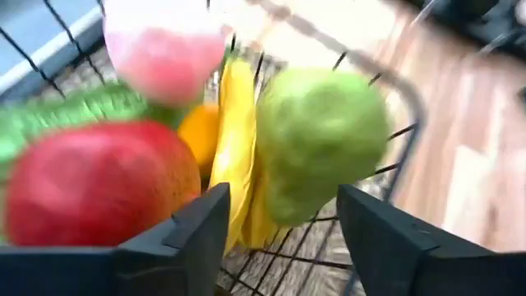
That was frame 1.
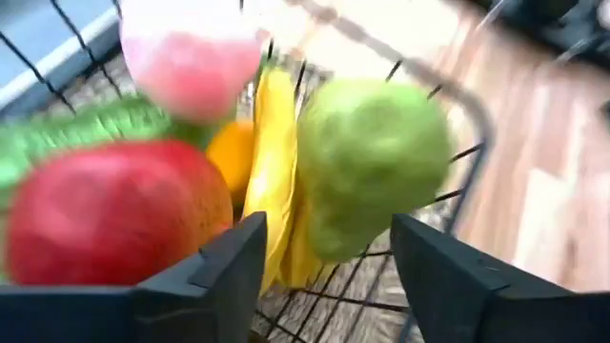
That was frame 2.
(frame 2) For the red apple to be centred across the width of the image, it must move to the right.
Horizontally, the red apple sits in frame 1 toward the left.
